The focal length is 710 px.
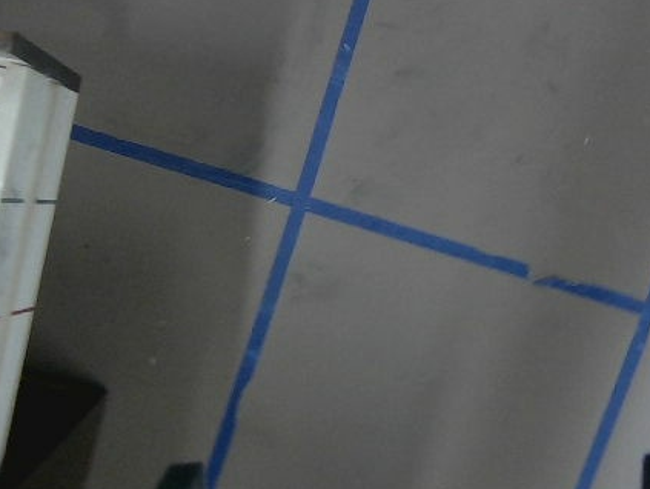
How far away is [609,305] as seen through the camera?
0.457m

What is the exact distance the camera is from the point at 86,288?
1.531 feet

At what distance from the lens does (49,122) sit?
1.088 ft

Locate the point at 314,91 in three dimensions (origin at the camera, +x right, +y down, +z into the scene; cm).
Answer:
(-0.7, -9.5, 44.2)

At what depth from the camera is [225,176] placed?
45.2 centimetres

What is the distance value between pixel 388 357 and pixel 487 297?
2.98 inches

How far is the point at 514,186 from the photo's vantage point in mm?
447

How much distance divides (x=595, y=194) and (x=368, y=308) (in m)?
0.163

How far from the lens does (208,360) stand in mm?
472

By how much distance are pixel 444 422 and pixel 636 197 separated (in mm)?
192

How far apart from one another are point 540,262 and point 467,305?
0.178 ft

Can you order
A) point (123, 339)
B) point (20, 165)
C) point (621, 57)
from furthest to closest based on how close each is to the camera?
1. point (123, 339)
2. point (621, 57)
3. point (20, 165)

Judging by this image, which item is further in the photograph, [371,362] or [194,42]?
[371,362]

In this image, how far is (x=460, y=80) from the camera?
43.7 centimetres

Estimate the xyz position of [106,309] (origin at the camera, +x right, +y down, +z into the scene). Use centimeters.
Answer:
(-14.0, 4.2, 46.9)

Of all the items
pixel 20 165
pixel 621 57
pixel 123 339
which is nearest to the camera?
pixel 20 165

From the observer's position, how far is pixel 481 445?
475 millimetres

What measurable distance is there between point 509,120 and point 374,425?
21.6cm

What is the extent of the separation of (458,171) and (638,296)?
0.472 ft

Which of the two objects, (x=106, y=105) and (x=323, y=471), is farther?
(x=323, y=471)

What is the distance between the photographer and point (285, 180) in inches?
17.77

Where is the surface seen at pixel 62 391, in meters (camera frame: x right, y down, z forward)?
(-0.168, 0.094, 0.470)

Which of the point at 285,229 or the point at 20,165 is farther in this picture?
the point at 285,229
